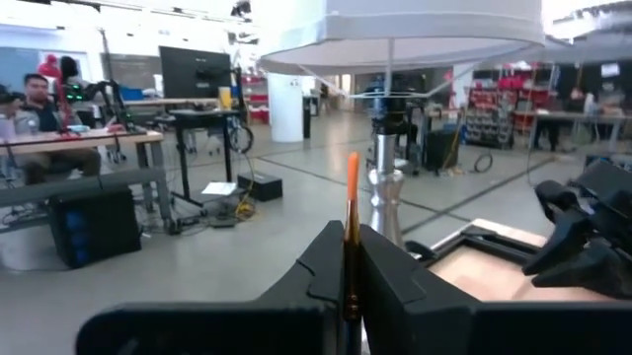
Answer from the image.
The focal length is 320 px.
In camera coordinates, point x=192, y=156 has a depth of 504 cm.
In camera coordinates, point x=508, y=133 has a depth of 541 cm.
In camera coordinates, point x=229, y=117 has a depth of 324 cm.
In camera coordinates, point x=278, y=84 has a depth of 560 cm.
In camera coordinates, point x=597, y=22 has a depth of 482 cm.
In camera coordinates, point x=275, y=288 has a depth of 6 cm.
